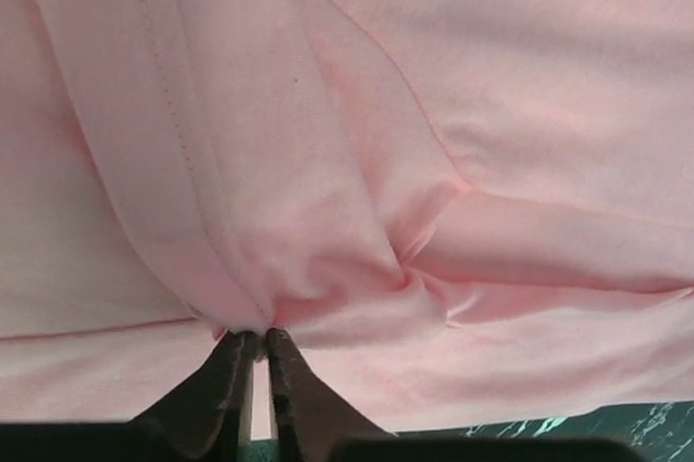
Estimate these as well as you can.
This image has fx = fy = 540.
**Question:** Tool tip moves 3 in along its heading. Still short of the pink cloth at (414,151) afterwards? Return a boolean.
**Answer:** false

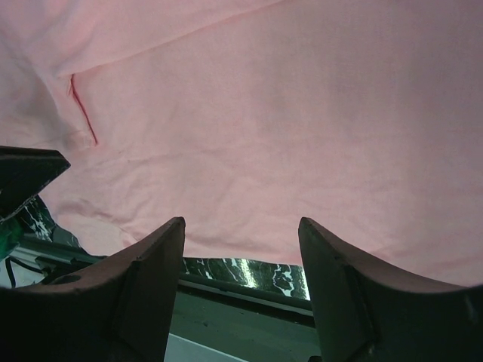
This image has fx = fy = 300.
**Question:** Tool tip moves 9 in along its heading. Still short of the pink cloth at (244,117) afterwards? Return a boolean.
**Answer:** false

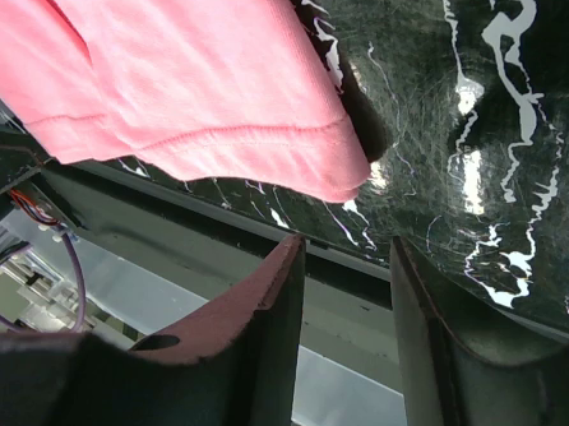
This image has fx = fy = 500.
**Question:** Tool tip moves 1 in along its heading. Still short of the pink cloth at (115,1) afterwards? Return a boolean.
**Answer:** true

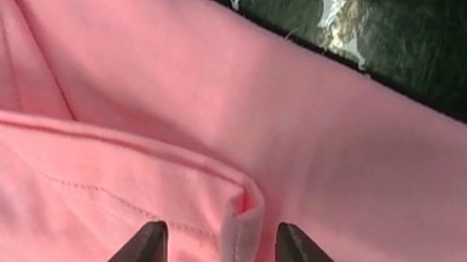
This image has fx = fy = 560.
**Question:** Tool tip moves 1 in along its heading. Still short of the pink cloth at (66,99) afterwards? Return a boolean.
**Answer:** true

